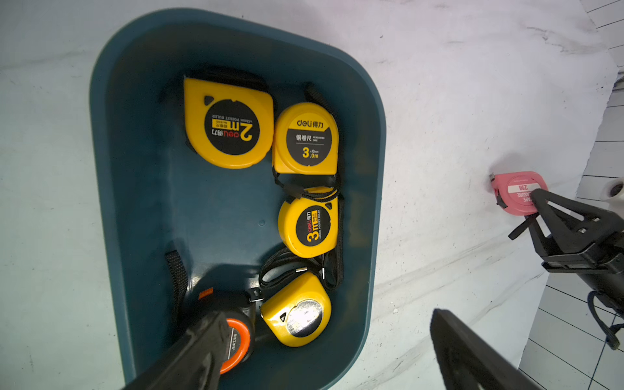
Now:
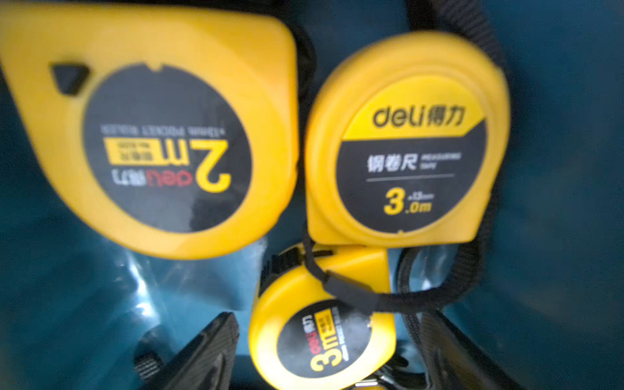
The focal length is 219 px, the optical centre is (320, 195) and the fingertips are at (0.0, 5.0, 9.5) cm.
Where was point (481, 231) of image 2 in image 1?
[338, 171]
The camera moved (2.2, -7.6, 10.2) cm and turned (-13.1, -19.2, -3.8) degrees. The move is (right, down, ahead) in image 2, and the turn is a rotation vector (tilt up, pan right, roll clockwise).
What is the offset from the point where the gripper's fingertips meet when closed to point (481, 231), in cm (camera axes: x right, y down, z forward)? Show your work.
In image 1: (338, 171)
Lens distortion: small
Without the rotation = (338, 171) rotated by (13.1, 19.2, 3.8) degrees = (424, 117)
Disparity in y = 117 - 231 = -114 px
Pixels from centre = 117 - 195 = -78 px
Depth = (focal length * move down - pixels from centre * move ahead) / disparity = (219 * (-7.6) - (-78) * 10.2) / (-114) = (-1664.4 - (-795.6)) / (-114) = -868.8 / (-114) = 7.6 cm
Right of the camera = (x - centre x) * depth / focal length = (481 - 320) * 7.6 / 219 = 5.6 cm
Down from the camera = (y - centre y) * depth / focal length = (231 - 195) * 7.6 / 219 = 1.2 cm
From the fingertips = (right, down, depth) - fingertips = (5.6, 1.2, 7.6) - (0.0, 5.0, 9.5) = (5.6, -3.8, -1.9) cm
If I closed now, would that point be between the fingertips? no
